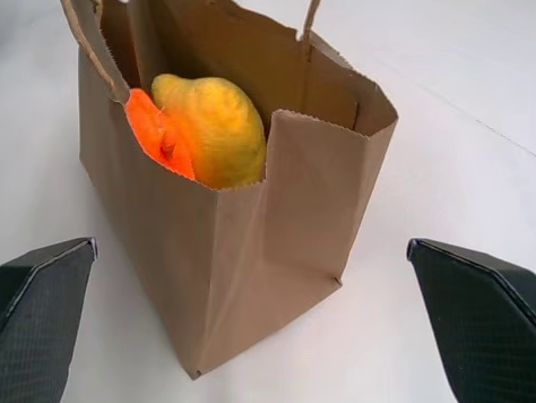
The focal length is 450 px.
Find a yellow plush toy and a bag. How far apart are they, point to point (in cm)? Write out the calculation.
Yellow plush toy: pixel (216, 119), depth ~ 21.0 cm
Bag: pixel (234, 262), depth ~ 17.4 cm
Difference across the image ~ 6.3 cm
Depth difference = 21.0 - 17.4 = 3.6 cm
Total distance = sqrt(difference across the image**2 + depth difference**2) = sqrt(6.3**2 + 3.6**2) = 7.3 cm
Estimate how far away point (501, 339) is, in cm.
7.0
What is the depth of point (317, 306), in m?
0.26
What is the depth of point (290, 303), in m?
0.24
